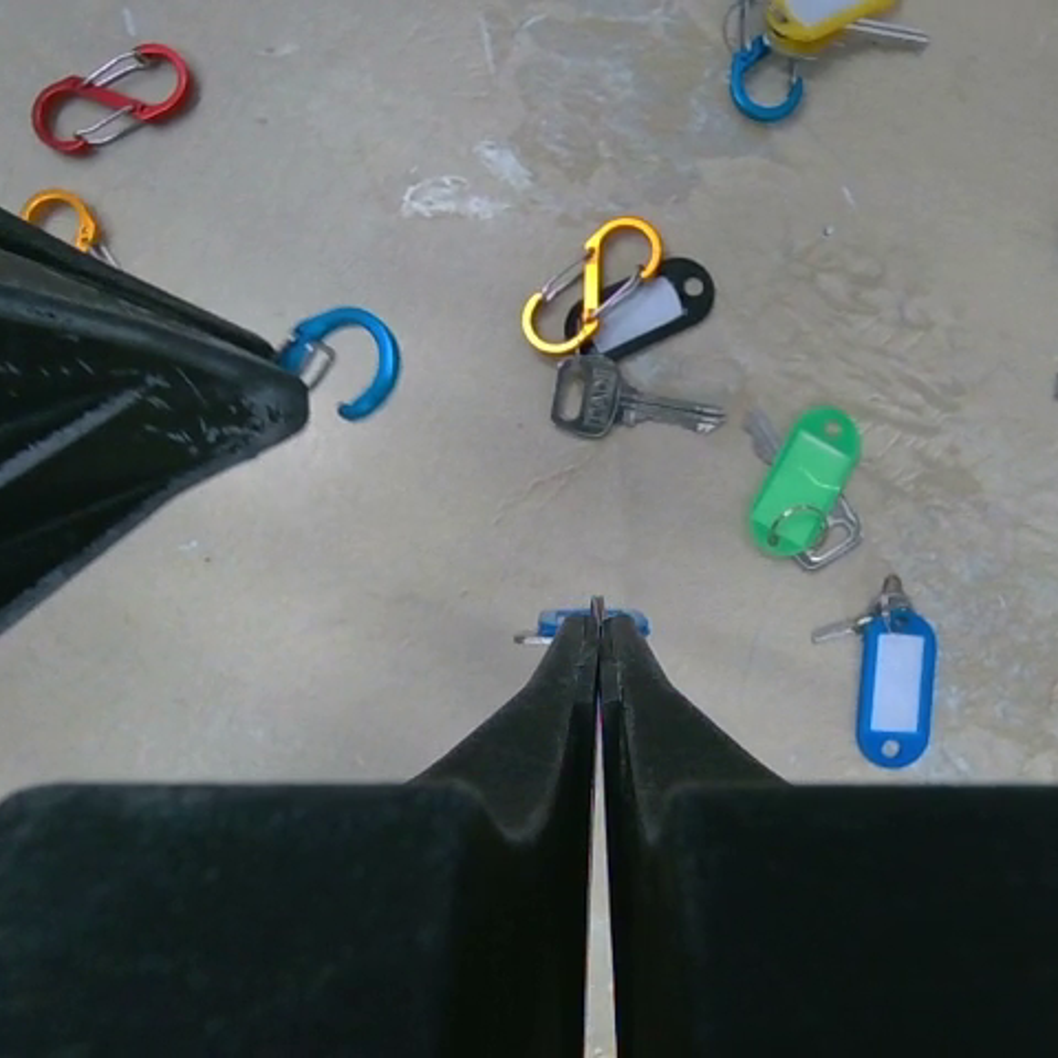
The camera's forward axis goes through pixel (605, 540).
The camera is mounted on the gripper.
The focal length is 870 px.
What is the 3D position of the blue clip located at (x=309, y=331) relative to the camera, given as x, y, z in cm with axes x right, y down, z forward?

(-5.7, -4.0, 16.6)

